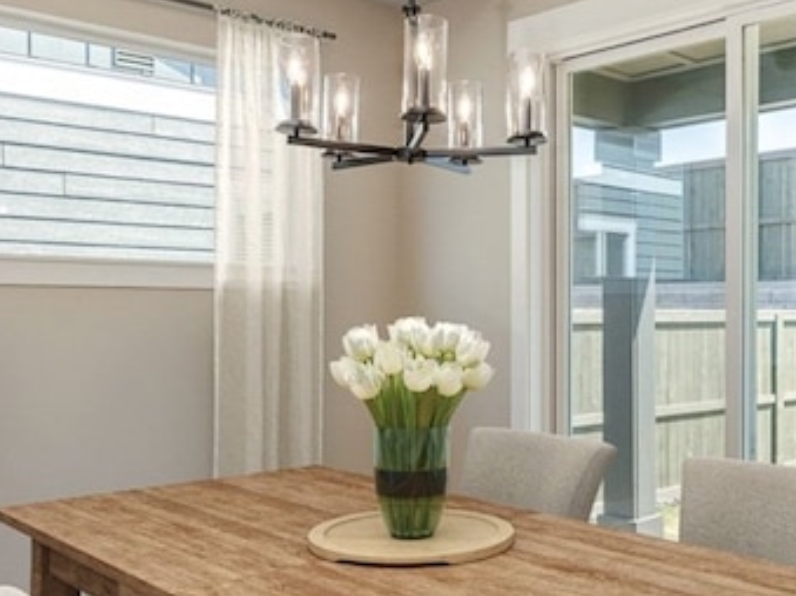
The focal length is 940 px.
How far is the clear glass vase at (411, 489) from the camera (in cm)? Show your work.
Edge pixels: (411, 428), (411, 540)
Physical size ≈ 23.2 cm
Apparent size = 540 - 428 = 112 px
Distance from the camera = focal length · physical size / apparent size = 940 · 23.2 / 112 = 194.7 cm
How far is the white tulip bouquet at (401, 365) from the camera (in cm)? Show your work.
Edge pixels: (329, 371), (493, 371)
Physical size ≈ 33.7 cm
Apparent size = 493 - 329 = 164 px
Distance from the camera = focal length · physical size / apparent size = 940 · 33.7 / 164 = 193.2 cm
